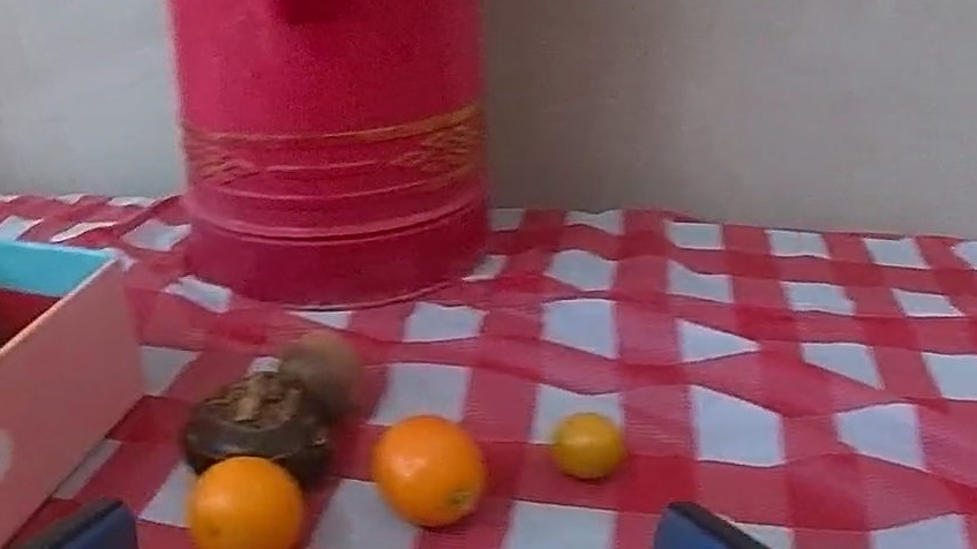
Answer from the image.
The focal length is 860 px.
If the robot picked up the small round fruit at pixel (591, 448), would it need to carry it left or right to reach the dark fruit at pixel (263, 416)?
Left
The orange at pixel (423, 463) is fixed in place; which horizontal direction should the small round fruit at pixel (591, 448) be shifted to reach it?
Left
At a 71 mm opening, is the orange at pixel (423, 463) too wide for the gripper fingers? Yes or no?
No
